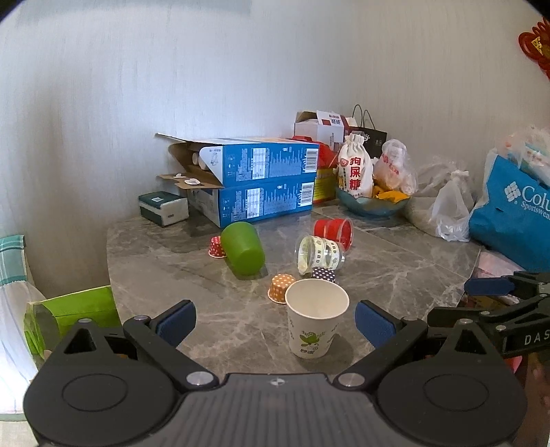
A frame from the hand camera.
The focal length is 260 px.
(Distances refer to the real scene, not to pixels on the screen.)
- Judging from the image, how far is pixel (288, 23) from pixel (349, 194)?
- About 74 cm.
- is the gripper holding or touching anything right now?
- no, it looks empty
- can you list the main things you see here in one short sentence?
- there's a white cup, a few green, white and red cylinders, blue boxes, some bags, a clear green container and a black gripper on or around a grey table.
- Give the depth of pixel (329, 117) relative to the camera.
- About 91 cm.
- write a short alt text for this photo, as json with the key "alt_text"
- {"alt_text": "a black robot gripper facing a grey table with a white cup, coloured cylinders, blue boxes and plastic bags"}
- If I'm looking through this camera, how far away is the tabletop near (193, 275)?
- About 44 cm.
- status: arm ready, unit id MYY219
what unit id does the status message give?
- MYY219
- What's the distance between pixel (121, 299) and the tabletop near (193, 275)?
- About 14 cm.
